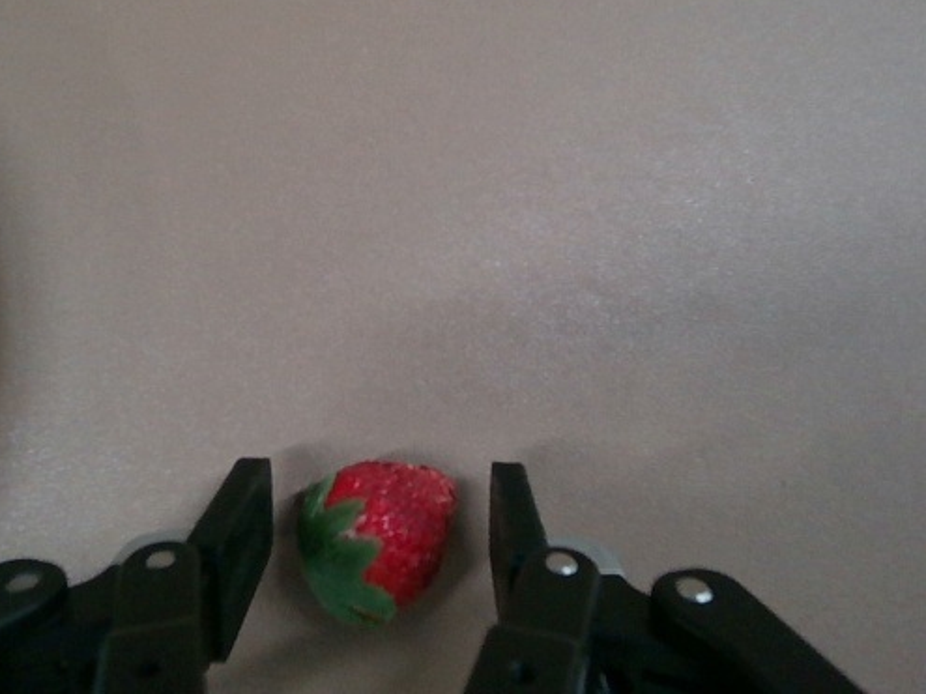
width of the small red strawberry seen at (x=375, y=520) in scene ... 1.2 inches
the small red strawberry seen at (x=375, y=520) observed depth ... 5.6 inches
